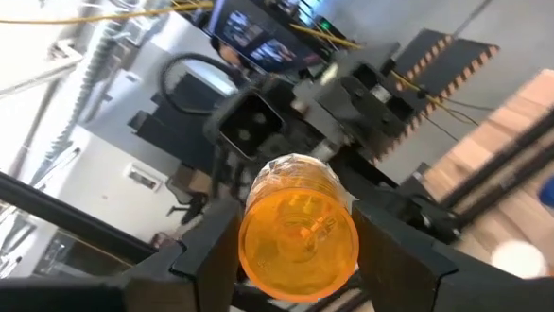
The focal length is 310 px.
1. Need depth of the orange bottle at (300, 235) from the camera. I need it in metres. A rough figure will do. Just the number.
0.1
2. what is distance of pixel (464, 3) to the camera
I need it in metres. A rough figure will do. Just the number.
2.6
3. For this image, determine the depth of pixel (78, 116). I need it in metres. A rough figure will do. Just the number.
4.3
4. Quick one: depth of pixel (444, 5)? I need it in metres. A rough figure will do. Just the number.
2.8
